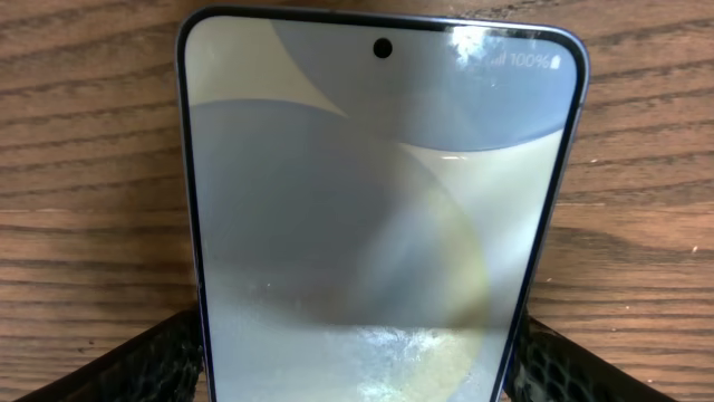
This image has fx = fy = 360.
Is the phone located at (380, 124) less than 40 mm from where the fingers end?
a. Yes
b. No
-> b.
